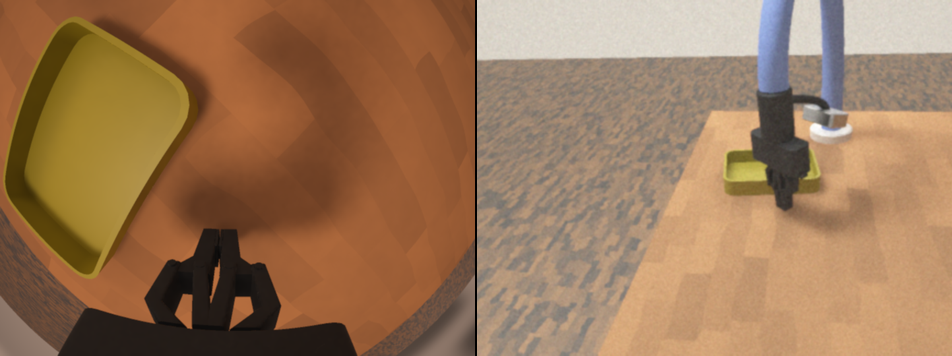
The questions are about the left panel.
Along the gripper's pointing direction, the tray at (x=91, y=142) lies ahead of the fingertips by 1.2 centimetres.
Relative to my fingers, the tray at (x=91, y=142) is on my left.
